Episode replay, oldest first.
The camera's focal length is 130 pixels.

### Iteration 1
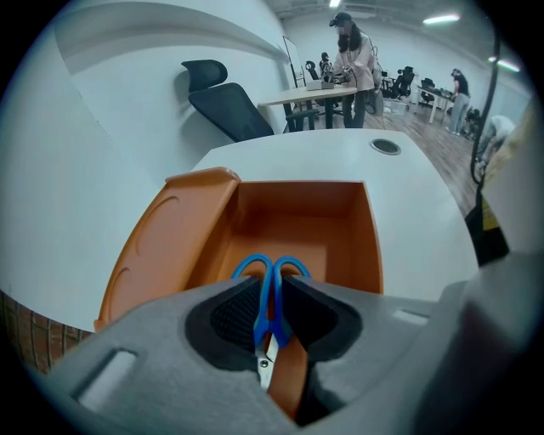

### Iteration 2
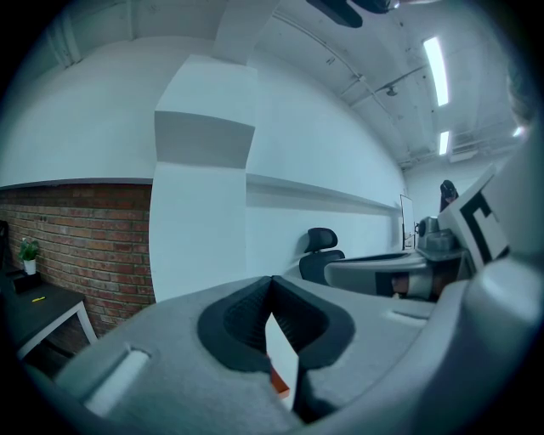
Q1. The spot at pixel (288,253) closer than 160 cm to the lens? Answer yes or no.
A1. yes

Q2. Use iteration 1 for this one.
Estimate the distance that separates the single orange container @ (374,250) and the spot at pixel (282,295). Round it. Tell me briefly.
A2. Estimated: 9 cm.

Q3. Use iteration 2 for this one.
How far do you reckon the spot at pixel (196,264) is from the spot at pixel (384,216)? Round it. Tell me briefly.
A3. approx 284 cm

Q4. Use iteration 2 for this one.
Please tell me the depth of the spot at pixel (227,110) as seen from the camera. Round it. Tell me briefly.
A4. It's roughly 42 cm from the lens.

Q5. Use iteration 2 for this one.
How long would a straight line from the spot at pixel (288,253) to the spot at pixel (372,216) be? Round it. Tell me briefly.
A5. That's roughly 161 cm.

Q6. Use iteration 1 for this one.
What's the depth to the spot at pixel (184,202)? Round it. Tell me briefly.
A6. 13 cm.

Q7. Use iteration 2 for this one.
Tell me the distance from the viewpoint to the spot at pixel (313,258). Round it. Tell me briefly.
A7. Approximately 87 cm.

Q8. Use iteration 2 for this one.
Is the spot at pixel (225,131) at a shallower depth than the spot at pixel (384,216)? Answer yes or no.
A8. yes

